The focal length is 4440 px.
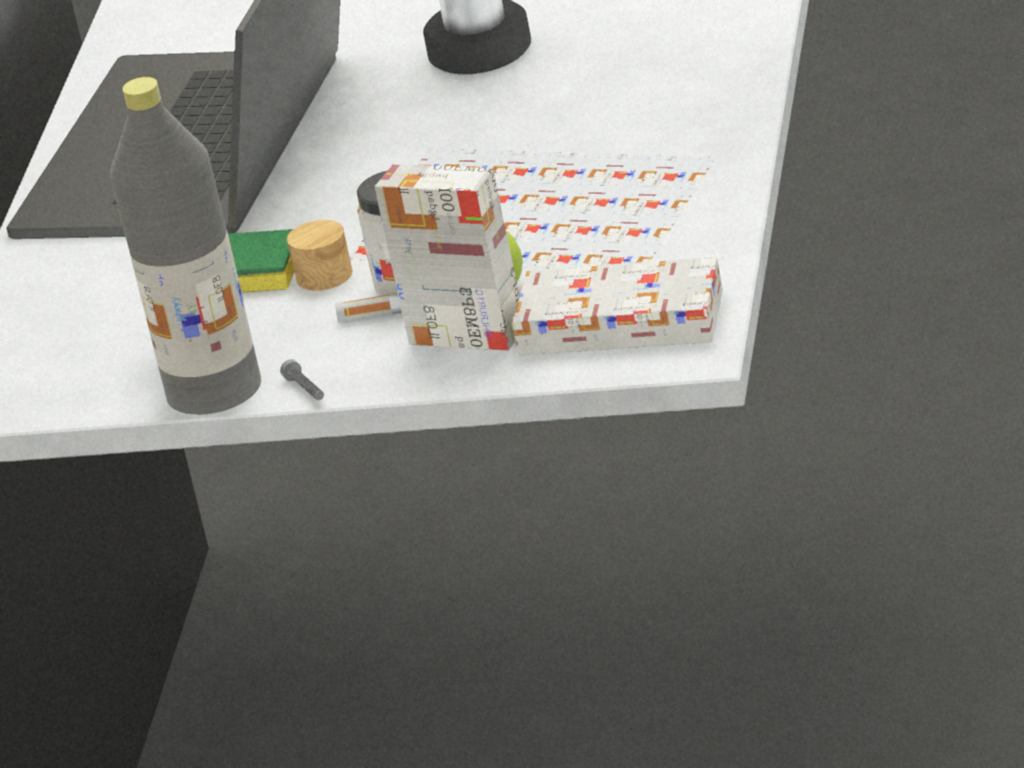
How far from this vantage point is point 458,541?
511.2cm

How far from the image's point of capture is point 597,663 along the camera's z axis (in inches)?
191.25

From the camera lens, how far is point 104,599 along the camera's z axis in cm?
477.1

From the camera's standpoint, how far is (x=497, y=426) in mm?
5310

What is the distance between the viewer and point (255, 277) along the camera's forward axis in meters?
4.12

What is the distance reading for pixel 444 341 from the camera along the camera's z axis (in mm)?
3987

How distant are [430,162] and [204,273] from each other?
0.46 metres

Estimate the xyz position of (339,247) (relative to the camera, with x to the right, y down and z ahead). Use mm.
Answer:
(-159, -126, 4105)

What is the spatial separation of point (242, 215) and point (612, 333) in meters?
0.48

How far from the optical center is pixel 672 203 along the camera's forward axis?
4141mm

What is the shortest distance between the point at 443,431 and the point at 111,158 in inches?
40.31

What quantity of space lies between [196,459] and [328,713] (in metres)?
0.59

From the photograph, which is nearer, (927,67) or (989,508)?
(989,508)

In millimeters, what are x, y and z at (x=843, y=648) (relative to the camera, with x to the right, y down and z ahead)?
(358, 286, 4802)

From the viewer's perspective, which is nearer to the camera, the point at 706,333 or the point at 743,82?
the point at 706,333

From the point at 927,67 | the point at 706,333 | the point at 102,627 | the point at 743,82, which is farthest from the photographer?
the point at 927,67

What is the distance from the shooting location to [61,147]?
442.6cm
